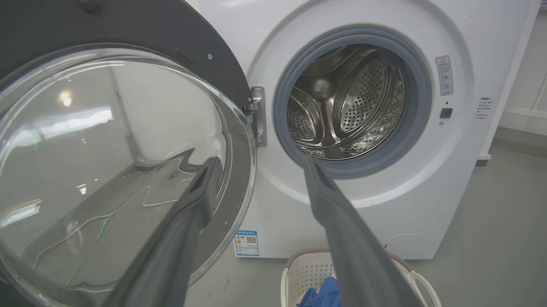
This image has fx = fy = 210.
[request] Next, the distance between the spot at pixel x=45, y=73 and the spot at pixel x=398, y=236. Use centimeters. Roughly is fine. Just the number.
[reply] 76
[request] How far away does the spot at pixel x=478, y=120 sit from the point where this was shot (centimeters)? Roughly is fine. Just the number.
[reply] 43
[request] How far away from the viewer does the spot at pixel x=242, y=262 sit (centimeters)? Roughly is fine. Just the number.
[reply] 67
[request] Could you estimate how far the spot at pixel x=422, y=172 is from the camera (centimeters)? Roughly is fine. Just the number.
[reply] 50
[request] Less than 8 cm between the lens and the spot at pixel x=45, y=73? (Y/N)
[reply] N
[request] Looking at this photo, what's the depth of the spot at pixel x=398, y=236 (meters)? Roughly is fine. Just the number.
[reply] 0.58
